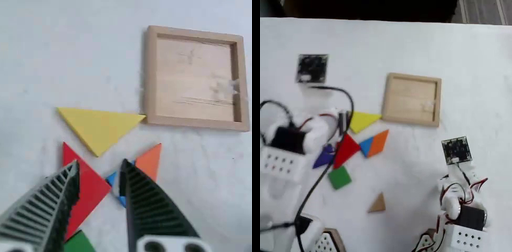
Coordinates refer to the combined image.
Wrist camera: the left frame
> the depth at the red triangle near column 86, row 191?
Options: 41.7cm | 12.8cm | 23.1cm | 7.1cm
23.1cm
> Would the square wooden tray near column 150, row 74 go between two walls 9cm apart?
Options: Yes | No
No
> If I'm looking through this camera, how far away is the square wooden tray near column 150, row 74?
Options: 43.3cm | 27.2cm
27.2cm
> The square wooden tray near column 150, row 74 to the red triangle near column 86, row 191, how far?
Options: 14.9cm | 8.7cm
14.9cm
